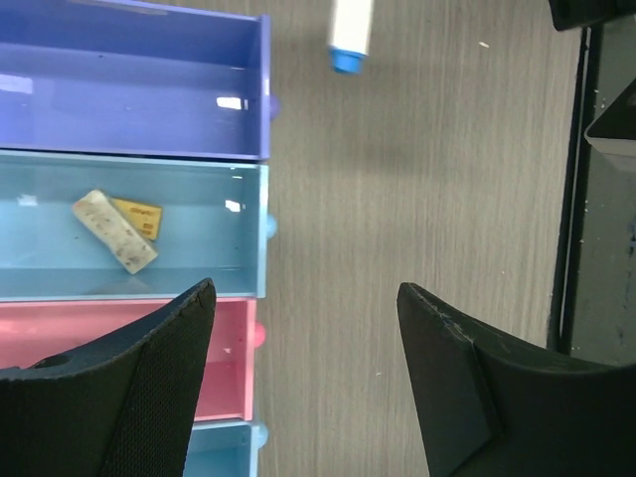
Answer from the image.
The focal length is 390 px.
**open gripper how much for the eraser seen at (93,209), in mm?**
19 mm.

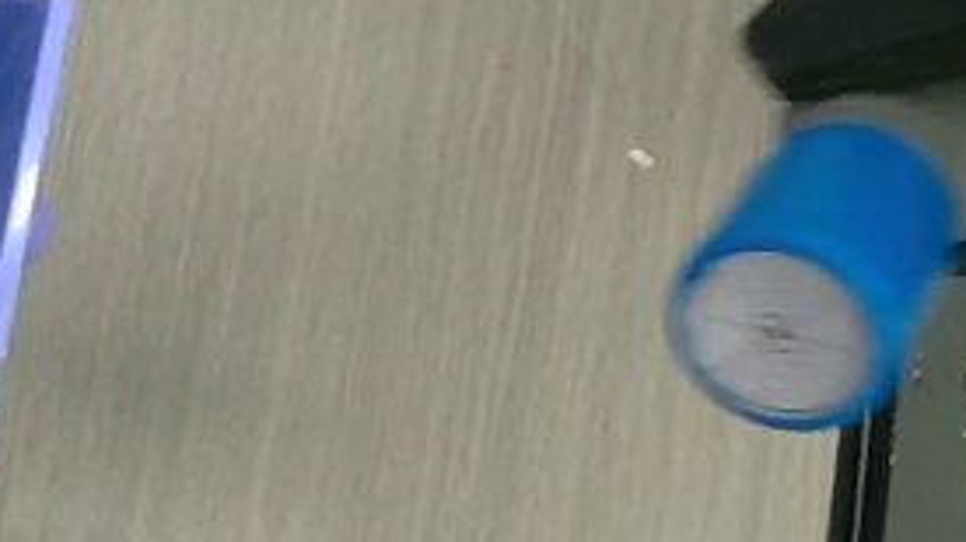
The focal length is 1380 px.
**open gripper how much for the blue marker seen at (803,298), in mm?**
25 mm.

